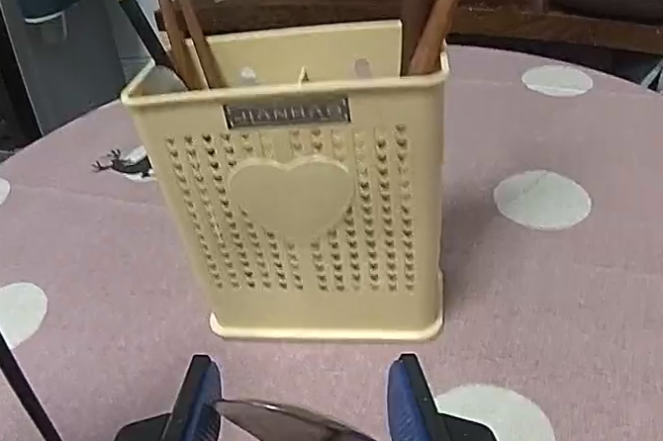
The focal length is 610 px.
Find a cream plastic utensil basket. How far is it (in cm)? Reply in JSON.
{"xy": [300, 180], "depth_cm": 27.0}
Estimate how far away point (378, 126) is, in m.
0.248
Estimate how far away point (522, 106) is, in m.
0.516
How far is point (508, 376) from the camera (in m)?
0.295
